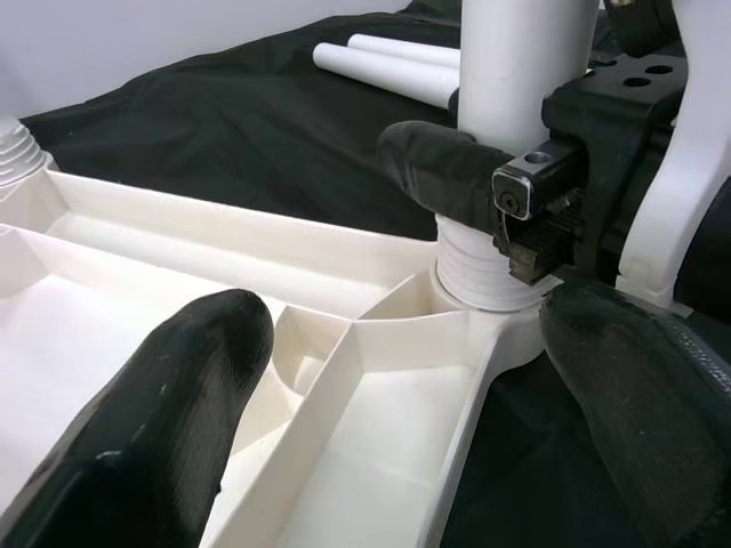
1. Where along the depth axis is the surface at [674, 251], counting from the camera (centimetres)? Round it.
10 centimetres
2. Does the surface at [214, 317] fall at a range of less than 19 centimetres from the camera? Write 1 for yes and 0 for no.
1
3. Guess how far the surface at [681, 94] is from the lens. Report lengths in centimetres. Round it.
10 centimetres
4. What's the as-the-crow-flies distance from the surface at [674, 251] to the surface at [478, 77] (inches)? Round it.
3 inches
